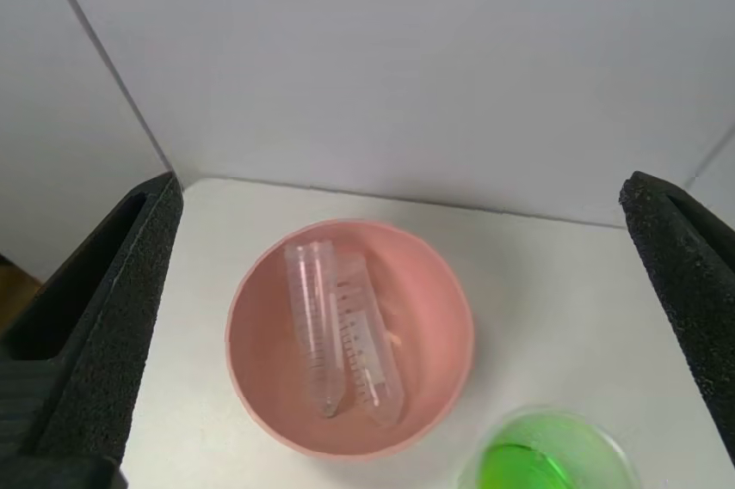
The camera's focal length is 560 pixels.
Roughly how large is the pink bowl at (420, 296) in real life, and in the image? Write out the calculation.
Physical span ≈ 14.9 cm
Opposite edges: (226, 339), (473, 339)
Span in the image = 473 - 226 = 247 px
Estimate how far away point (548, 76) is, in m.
0.315
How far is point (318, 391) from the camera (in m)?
0.376
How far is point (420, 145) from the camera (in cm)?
39.3
